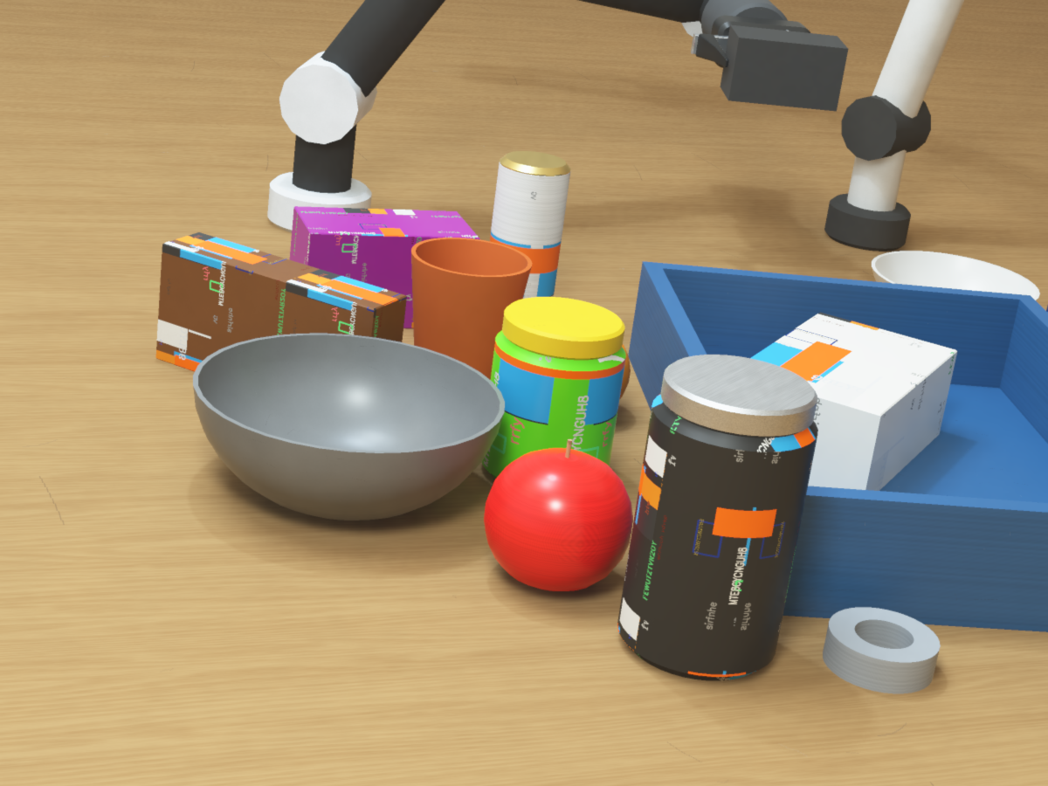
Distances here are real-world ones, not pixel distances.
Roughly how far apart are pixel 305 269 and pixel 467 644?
0.366m

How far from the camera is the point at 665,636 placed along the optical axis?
1002 millimetres

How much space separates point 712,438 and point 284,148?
1.013 m

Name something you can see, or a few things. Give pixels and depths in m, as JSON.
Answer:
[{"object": "jar", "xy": [556, 379], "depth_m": 1.167}]

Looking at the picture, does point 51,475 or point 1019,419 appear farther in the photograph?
point 1019,419

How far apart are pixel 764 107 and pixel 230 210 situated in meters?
0.860

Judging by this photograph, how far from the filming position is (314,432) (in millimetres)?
1217

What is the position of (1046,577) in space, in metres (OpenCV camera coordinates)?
(0.296, 0.105, 1.099)

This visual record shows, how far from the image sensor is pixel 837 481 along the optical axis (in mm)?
1241

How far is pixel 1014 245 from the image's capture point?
1.879m

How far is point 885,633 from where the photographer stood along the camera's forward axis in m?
1.061

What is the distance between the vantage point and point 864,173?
1.793 metres

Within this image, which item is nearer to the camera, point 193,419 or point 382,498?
point 382,498

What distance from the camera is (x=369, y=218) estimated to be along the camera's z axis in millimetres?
1450

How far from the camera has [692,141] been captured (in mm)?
2116

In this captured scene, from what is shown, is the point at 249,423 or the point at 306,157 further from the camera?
the point at 306,157

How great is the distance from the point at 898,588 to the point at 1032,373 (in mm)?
387

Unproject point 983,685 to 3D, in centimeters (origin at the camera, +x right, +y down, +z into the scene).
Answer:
(24.8, 15.7, 104.4)
